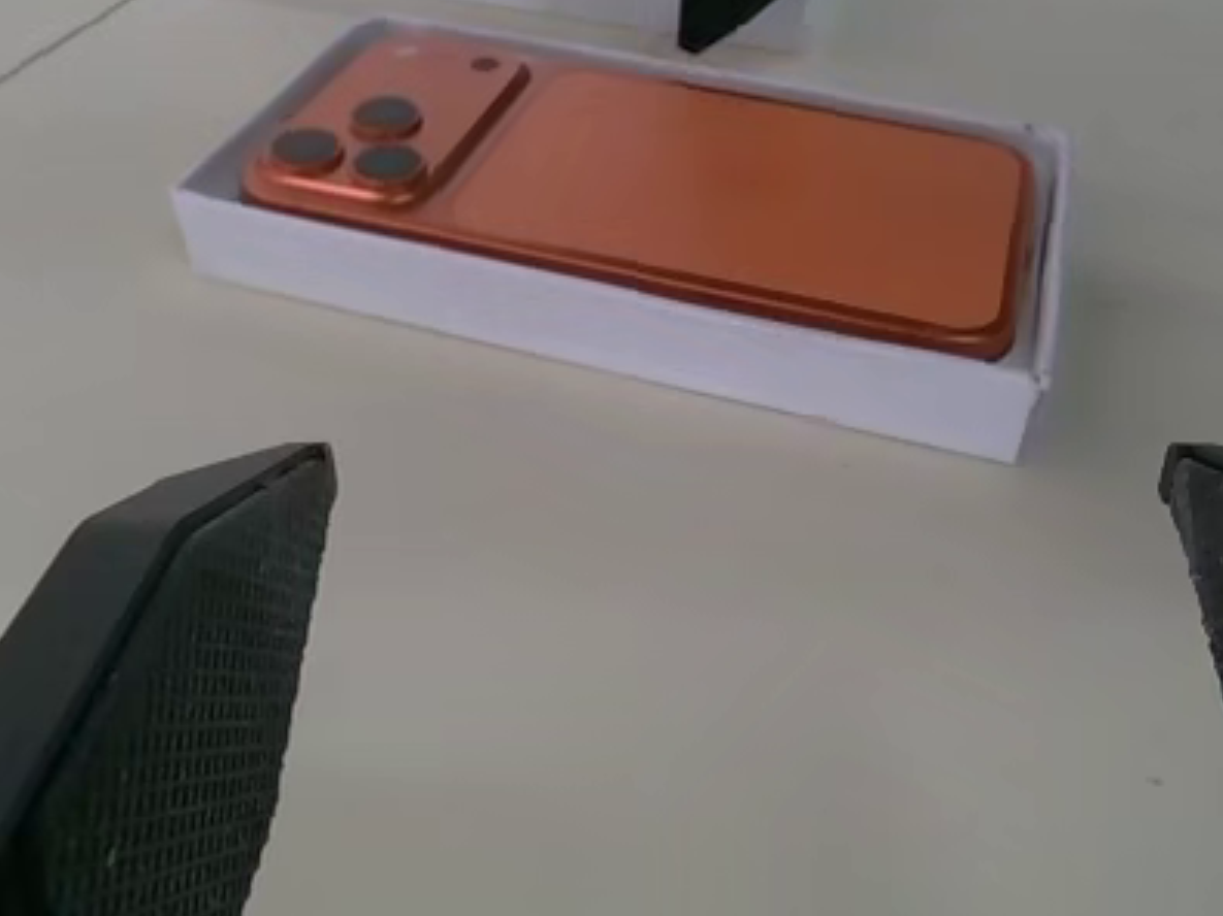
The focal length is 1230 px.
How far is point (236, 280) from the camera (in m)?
0.255
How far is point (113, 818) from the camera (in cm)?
6.3
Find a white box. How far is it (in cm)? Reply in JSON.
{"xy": [936, 400], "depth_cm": 21.8}
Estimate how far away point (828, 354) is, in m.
0.218
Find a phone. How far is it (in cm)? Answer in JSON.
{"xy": [800, 215], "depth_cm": 24.4}
